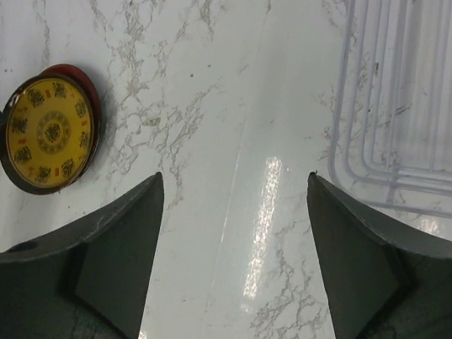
To place the dish rack at pixel <421, 141> at the horizontal centre of the image, should we move it left or right?
[A] right
[B] left
[B]

Should the gripper translate right or left in the image frame to increase separation from the yellow patterned plate at pixel <45, 153>?
[A] right
[B] left
[A]

Is the dish rack at pixel <421, 141> supposed to come closer to the camera or go farther from the camera to get to the yellow patterned plate at pixel <45, 153>?
[A] farther
[B] closer
[A]

